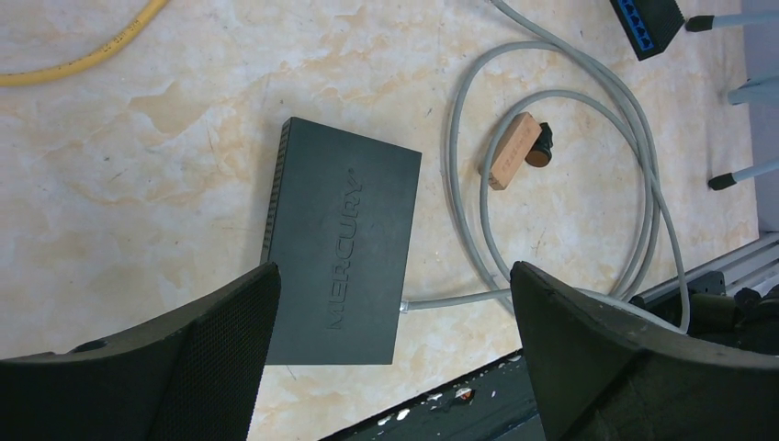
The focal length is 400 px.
Width-wise, the wooden block comes in at 28 mm.
